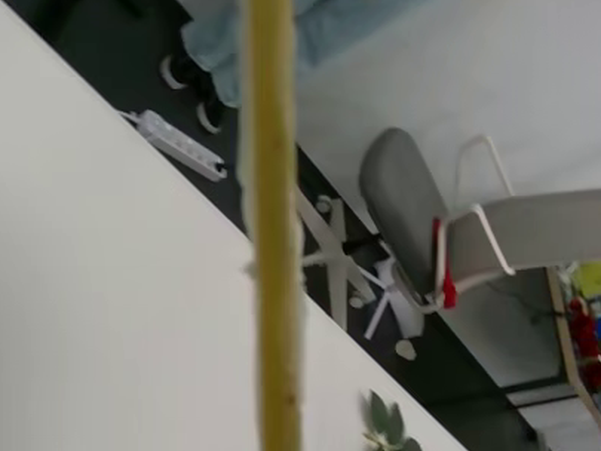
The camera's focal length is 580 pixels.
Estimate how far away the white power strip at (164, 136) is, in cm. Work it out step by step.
Physical span ≈ 34.7 cm
Edges: (130, 113), (225, 178)
Apparent span = √((225 - 130)² + (178 - 113)²) = 115 px
Depth = focal length · physical span / apparent span = 580 · 34.7 / 115 = 175.0 cm
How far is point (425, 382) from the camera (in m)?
2.681
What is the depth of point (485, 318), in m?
3.013
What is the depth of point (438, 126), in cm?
213.7
